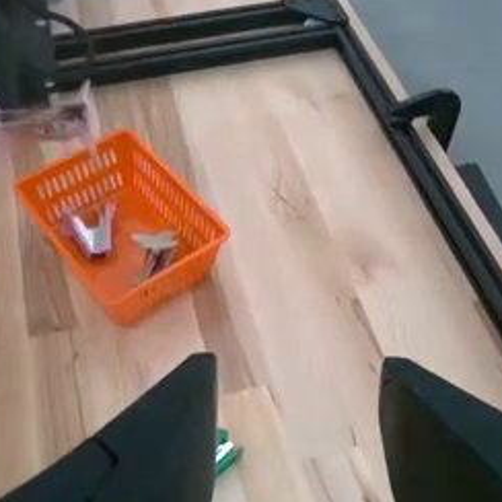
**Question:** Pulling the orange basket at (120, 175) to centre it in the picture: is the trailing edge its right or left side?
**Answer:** Left

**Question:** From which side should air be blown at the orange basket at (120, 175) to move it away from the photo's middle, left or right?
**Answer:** Right

